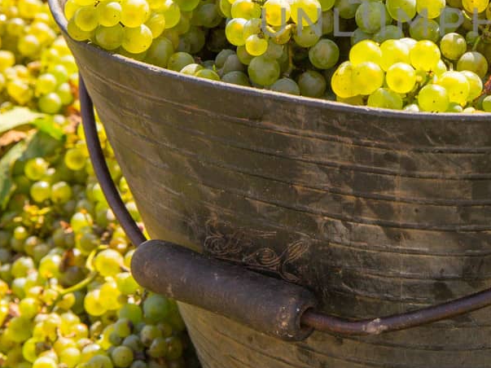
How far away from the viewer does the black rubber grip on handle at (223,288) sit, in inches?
About 25.3in
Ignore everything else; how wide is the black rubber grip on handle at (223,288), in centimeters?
About 2.4cm
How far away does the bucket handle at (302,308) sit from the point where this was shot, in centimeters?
About 63.0cm
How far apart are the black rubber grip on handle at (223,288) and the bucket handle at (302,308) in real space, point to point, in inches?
About 1.6in
